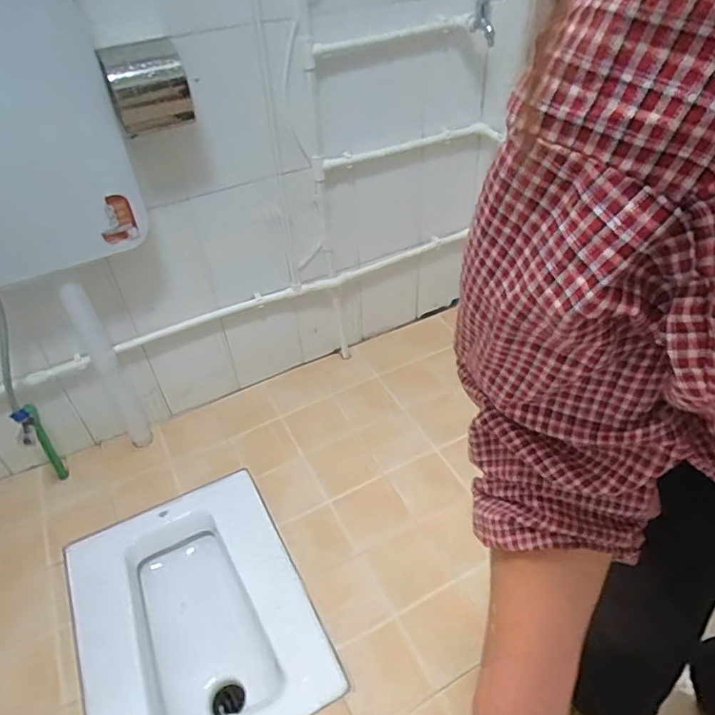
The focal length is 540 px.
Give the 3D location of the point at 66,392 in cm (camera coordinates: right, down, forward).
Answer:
(-68.7, 8.4, 127.6)

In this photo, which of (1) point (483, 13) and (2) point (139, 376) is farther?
(2) point (139, 376)

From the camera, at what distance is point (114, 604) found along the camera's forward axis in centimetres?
114.3

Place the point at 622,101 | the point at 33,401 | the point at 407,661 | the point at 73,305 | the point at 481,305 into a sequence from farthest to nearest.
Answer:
the point at 33,401
the point at 73,305
the point at 407,661
the point at 481,305
the point at 622,101

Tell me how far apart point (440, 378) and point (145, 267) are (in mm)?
825

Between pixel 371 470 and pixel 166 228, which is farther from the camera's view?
pixel 371 470

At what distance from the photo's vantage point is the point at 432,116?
126.6 cm

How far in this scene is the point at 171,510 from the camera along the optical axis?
1.27 meters

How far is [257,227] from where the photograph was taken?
4.103 ft

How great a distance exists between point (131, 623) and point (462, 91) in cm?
139.0

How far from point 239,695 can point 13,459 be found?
30.45 inches

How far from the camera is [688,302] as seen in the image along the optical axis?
0.590 feet

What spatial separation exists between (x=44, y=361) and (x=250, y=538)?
1.972ft

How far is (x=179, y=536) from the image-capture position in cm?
124.8

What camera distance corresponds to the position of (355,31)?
1089 millimetres

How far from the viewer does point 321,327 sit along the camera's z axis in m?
1.51

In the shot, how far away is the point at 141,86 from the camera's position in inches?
36.23

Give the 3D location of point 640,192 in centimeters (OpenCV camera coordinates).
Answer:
(8.8, -5.1, 16.9)

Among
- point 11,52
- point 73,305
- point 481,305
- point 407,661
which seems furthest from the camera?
point 73,305

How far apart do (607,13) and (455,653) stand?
42.65 inches

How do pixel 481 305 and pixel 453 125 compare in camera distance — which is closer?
pixel 481 305

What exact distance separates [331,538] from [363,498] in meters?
0.12

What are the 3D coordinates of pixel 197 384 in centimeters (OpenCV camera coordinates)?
(-42.9, 7.2, 145.1)
